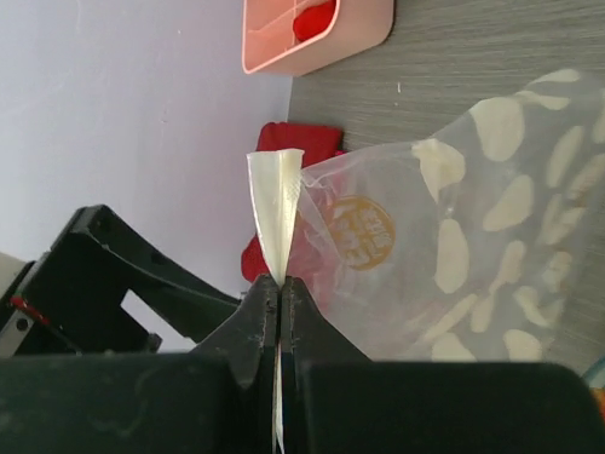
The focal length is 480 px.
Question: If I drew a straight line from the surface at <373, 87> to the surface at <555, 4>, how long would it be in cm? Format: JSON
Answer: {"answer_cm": 22.0}

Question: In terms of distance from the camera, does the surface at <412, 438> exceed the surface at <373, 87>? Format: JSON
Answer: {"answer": false}

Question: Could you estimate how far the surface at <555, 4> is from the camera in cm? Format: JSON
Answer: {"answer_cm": 37.3}

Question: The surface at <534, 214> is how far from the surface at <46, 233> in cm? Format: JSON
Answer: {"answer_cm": 61.9}

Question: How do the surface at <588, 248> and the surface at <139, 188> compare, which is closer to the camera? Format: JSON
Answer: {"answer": "surface at <588, 248>"}

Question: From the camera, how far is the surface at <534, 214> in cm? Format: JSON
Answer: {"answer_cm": 34.1}

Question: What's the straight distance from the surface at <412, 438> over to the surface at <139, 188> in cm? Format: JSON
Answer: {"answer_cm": 72.9}

